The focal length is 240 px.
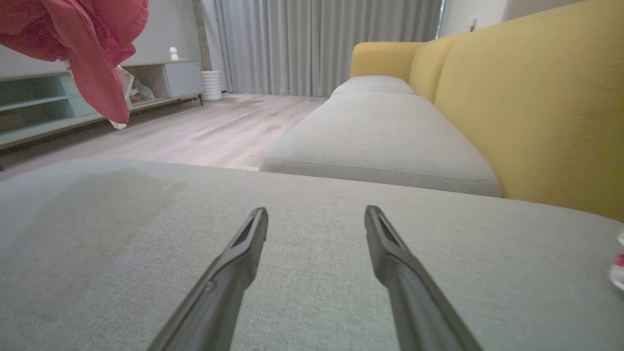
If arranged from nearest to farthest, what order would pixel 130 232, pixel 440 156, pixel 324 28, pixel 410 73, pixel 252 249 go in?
pixel 252 249 → pixel 130 232 → pixel 440 156 → pixel 410 73 → pixel 324 28

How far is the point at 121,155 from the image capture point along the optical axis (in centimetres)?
148.3

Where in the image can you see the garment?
(92,48)

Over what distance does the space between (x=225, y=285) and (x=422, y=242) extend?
0.718ft

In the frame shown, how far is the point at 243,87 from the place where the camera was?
12.128 ft

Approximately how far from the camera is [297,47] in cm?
327.0

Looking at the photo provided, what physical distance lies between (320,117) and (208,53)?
2.942 meters

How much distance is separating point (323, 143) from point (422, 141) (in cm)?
24.9

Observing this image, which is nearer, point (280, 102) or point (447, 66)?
point (447, 66)

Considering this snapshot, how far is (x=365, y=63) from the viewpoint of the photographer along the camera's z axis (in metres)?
2.473

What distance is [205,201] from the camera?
0.304 metres

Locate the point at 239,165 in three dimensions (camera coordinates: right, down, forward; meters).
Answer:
(-0.411, -0.163, 1.345)

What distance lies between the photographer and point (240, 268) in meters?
0.079

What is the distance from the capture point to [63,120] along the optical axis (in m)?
1.595

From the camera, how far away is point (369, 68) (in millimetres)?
2479

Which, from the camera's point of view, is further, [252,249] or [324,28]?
[324,28]

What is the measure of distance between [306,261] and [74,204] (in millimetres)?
318

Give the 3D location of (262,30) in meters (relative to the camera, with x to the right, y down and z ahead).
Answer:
(-0.699, -2.274, 3.281)
